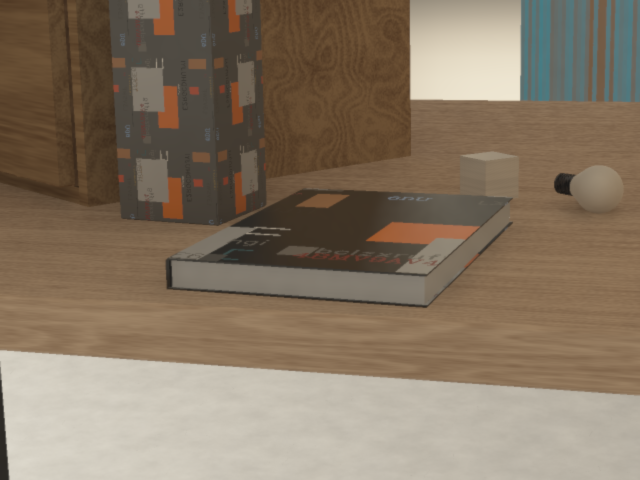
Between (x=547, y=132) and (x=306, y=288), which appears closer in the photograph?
(x=306, y=288)

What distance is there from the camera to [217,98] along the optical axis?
81.9 cm

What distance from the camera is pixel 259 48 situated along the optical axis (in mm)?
866

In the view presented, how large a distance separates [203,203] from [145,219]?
45 millimetres

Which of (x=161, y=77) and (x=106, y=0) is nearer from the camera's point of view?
(x=161, y=77)

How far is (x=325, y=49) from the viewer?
1.01 metres

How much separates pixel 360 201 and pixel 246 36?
13.2cm

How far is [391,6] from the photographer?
1045 mm

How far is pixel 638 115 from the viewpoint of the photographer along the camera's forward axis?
1292 millimetres

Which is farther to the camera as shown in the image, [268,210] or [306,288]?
[268,210]

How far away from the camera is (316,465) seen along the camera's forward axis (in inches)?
90.00

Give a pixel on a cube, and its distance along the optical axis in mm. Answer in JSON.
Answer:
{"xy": [489, 174], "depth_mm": 884}

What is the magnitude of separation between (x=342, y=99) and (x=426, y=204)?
0.25m

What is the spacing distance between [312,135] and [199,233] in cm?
22.7

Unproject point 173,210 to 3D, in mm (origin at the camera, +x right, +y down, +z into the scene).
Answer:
(-92, -19, 843)

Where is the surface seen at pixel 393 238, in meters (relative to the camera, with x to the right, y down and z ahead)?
(0.039, -0.001, 0.712)

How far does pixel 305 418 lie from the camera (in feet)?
8.24

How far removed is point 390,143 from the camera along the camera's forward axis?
106.7 centimetres
